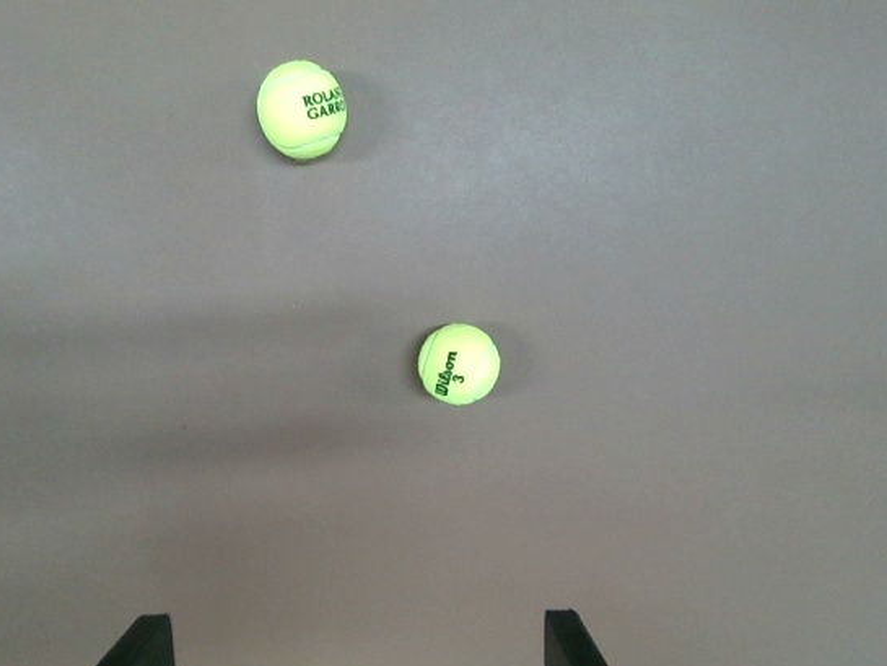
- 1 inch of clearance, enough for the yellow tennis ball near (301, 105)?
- no
